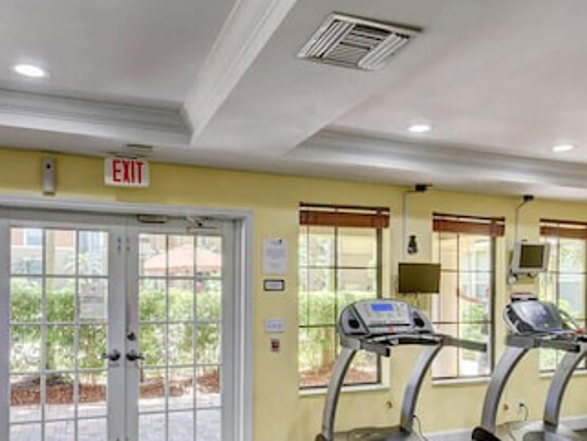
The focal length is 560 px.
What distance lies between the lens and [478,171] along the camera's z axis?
16.0 feet

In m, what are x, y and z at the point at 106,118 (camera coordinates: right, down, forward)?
(-1.21, -0.65, 3.80)

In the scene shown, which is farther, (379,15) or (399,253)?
(399,253)

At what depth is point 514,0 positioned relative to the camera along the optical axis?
2.39 m

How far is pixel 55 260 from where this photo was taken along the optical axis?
4297 mm

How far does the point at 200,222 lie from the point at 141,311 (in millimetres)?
866

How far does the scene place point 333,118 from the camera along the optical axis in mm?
3400

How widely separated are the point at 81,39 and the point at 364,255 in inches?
126

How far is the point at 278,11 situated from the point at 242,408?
3369 mm

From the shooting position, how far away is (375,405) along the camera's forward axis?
503 centimetres

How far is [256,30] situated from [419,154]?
8.21ft

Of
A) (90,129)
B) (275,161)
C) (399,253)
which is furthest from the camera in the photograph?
(399,253)

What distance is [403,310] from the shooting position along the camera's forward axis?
179 inches

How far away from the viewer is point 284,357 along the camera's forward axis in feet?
15.6

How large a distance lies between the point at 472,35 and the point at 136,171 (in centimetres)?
262

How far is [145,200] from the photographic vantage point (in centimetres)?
446

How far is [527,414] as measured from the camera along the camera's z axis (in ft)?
18.5

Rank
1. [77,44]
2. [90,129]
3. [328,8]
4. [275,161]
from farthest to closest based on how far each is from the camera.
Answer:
[275,161]
[90,129]
[77,44]
[328,8]

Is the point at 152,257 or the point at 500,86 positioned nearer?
the point at 500,86

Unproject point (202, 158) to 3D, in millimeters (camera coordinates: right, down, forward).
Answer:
(-689, -453, 4377)

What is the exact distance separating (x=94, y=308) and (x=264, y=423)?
5.50ft

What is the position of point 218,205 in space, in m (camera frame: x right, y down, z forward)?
(-0.61, -0.10, 4.67)

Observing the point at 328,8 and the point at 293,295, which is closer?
the point at 328,8
